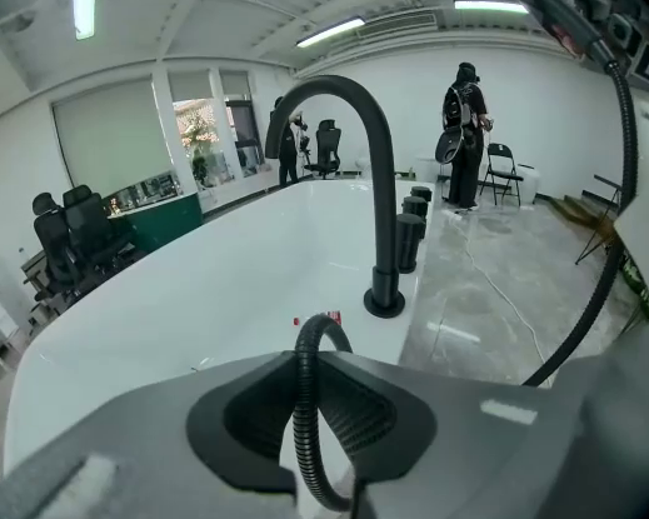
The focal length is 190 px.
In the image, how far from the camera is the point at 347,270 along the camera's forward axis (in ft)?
3.355

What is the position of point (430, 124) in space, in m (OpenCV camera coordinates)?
(1.960, -2.389, 2.775)

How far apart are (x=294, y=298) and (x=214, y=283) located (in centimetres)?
36.9

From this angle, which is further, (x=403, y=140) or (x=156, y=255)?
(x=403, y=140)

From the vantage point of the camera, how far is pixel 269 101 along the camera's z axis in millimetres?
3092

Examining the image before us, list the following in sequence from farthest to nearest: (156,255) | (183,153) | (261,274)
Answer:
(183,153), (261,274), (156,255)

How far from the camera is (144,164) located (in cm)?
187.9

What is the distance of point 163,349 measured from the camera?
48.6 cm

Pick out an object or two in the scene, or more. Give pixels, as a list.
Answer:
- ribbed black hose (303, 409)

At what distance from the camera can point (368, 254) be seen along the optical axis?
3.250 ft

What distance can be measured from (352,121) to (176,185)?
357.9 centimetres

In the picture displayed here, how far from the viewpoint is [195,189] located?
2.559 meters

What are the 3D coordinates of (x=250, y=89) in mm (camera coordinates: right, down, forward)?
(-1375, -3438, 2824)

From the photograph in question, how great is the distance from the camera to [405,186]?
844 mm

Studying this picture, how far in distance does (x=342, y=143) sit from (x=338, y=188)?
3.612m

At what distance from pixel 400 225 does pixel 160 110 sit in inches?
140.41

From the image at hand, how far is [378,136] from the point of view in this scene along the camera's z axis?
6.73 inches

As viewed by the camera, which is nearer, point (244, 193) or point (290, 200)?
point (290, 200)
